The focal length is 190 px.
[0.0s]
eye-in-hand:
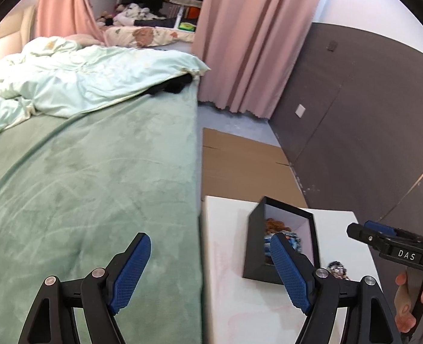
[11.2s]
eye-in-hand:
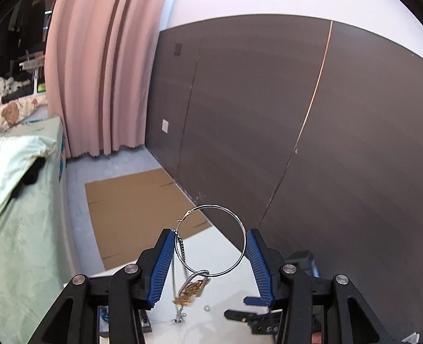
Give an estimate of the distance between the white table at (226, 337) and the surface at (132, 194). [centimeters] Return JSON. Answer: {"answer_cm": 112.7}
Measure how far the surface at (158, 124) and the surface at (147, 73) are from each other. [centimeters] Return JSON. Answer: {"answer_cm": 49.2}
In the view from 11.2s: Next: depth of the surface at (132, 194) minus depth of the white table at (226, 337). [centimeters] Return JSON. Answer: {"answer_cm": 95.1}
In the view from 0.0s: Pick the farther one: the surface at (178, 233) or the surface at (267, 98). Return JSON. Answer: {"answer": "surface at (267, 98)"}
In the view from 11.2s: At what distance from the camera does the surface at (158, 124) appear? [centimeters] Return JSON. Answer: {"answer_cm": 151.2}
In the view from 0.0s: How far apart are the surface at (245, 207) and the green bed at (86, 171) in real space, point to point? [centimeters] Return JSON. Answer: {"answer_cm": 29.5}
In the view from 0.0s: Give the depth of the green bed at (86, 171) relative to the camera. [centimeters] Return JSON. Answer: {"answer_cm": 27.9}
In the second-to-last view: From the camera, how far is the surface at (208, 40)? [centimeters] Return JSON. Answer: {"answer_cm": 123.4}
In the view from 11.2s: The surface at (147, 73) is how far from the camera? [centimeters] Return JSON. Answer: {"answer_cm": 138.5}
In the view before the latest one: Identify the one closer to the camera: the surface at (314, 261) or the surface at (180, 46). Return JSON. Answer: {"answer": "surface at (314, 261)"}
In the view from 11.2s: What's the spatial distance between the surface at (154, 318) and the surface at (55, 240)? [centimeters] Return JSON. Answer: {"answer_cm": 35.4}
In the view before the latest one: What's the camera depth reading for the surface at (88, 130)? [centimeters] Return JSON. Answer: {"answer_cm": 35.9}
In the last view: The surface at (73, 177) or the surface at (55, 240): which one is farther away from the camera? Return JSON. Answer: {"answer": "surface at (73, 177)"}
